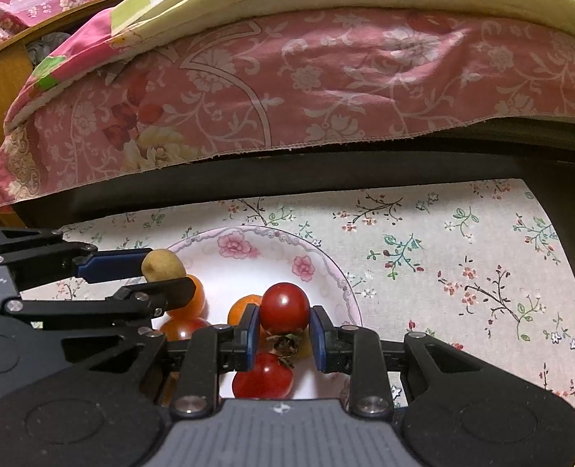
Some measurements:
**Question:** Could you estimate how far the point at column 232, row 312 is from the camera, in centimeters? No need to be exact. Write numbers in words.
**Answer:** eighteen centimetres

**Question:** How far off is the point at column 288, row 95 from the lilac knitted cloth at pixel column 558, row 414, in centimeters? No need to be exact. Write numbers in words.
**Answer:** lilac knitted cloth not visible

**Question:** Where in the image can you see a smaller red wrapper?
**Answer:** no smaller red wrapper in this image

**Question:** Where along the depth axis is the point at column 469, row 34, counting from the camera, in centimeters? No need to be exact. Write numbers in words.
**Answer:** sixteen centimetres

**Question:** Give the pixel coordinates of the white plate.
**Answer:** column 236, row 251

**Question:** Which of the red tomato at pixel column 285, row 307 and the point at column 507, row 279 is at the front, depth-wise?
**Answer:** the red tomato at pixel column 285, row 307

